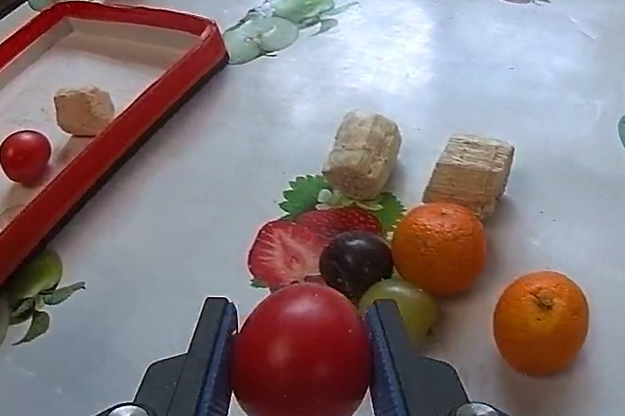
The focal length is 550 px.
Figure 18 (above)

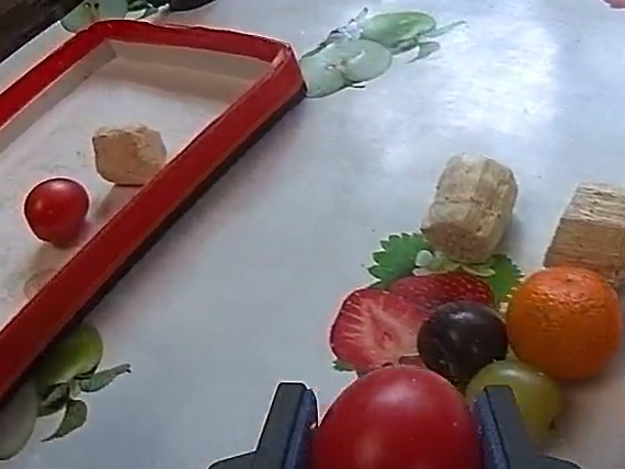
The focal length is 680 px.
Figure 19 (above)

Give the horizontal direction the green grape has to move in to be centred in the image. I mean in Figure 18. Left
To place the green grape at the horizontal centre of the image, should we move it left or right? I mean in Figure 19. Left
